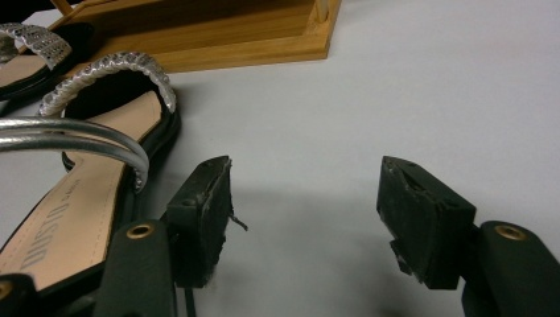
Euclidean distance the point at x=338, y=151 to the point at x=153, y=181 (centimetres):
11.4
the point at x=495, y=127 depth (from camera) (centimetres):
13.7
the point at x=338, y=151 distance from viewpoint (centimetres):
15.4
